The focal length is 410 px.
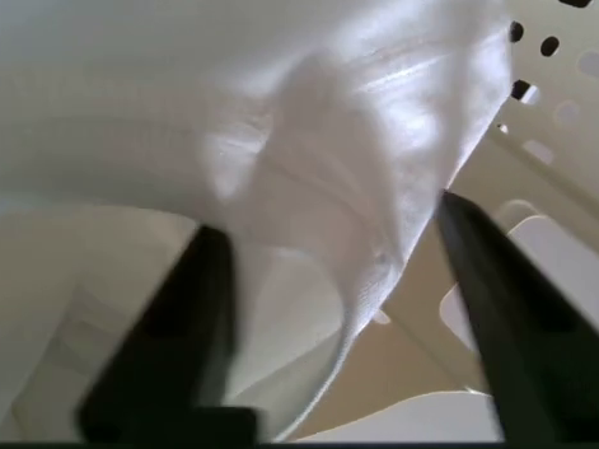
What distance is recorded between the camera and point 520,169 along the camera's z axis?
0.965 ft

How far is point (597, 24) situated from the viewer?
9.69 inches

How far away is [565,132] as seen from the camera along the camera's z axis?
0.28m

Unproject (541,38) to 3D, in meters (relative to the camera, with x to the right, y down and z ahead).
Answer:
(0.175, -0.134, 0.288)

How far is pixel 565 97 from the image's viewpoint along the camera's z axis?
0.30 metres

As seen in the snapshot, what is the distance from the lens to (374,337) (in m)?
0.28

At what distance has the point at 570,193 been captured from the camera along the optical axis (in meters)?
0.28

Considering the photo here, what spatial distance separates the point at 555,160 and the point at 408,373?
0.18 meters

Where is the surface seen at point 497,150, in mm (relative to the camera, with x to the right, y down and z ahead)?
(149, -55, 301)

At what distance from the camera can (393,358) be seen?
27.2 cm

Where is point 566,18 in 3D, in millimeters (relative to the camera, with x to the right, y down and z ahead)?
(174, -134, 259)

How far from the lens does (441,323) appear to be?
286 mm

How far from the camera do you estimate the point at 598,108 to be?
276 millimetres
